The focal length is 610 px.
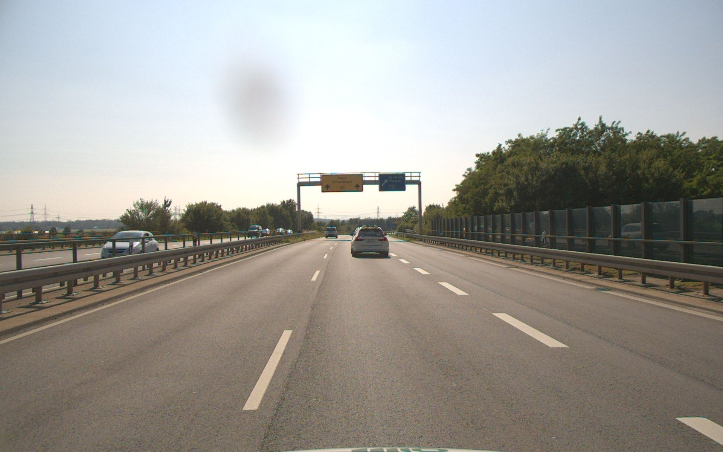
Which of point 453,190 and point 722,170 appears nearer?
point 722,170

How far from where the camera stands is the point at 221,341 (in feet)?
26.6

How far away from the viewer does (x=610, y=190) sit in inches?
2245

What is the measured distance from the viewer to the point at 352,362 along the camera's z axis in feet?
23.0

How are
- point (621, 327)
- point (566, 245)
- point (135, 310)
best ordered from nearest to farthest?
1. point (621, 327)
2. point (135, 310)
3. point (566, 245)

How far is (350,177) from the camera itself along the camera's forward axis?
76.5 metres

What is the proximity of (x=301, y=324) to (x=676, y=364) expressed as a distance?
527 centimetres

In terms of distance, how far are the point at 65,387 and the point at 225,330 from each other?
3.30 metres

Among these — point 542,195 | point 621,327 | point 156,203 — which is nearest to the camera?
point 621,327

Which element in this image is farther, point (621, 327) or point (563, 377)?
point (621, 327)

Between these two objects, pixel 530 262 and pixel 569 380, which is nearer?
pixel 569 380

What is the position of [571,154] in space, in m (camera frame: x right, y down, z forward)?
(23.66, -7.54, 70.57)

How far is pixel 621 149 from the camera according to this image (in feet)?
222

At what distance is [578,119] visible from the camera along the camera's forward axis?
71490mm

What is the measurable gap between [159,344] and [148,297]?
18.2 feet

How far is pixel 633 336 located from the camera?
341 inches

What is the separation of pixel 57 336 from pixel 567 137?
2650 inches

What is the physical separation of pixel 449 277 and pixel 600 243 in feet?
19.7

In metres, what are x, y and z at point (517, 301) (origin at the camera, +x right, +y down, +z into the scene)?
(3.13, 1.57, 12.63)

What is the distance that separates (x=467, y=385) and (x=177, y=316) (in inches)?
245

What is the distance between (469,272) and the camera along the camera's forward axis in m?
21.2

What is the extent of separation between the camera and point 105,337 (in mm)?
8351

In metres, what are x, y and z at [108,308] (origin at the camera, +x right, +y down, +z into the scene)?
(-4.88, 1.54, 11.44)
